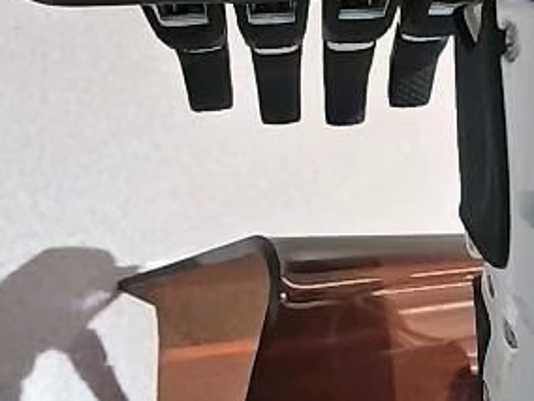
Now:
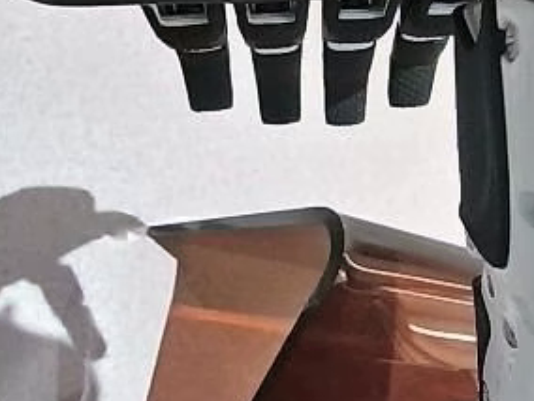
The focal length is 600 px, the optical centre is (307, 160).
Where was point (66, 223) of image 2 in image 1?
[33, 299]
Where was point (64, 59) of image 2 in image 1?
out of view
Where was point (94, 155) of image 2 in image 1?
[46, 225]
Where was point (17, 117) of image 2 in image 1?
out of view
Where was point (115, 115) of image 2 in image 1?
[58, 180]
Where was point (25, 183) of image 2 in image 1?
out of view
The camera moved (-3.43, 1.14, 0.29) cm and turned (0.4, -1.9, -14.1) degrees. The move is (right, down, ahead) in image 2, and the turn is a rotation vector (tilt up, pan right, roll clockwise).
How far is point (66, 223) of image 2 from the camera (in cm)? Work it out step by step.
Match in image 1: (33, 299)
Lens distortion: small
Without the rotation = (33, 299) rotated by (-0.4, 1.9, 14.1) degrees = (31, 234)
Parallax in x = 31 − 66 = -35 px
Pixels from centre = 31 − 307 = -276 px
Depth = (focal length × move right − pixels from centre × move ahead) / parallax = (600 × (-3.43) − (-276) × 0.29) / (-35) = (-2058 − (-80.04)) / (-35) = -1977.96 / (-35) = 56.5 cm
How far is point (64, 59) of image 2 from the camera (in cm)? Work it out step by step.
Match in image 1: out of view, so can't triangulate
Depth by eye ≈ 60.6 cm
